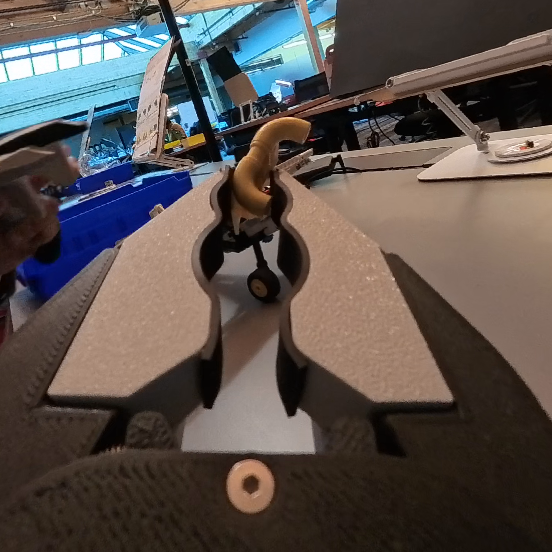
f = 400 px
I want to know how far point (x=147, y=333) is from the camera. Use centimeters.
7.6
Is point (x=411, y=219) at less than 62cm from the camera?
Yes
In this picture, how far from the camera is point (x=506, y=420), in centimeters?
6.8
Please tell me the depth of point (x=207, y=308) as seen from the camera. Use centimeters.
8.1
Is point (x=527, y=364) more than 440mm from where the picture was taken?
No
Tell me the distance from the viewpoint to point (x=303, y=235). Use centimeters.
10.0
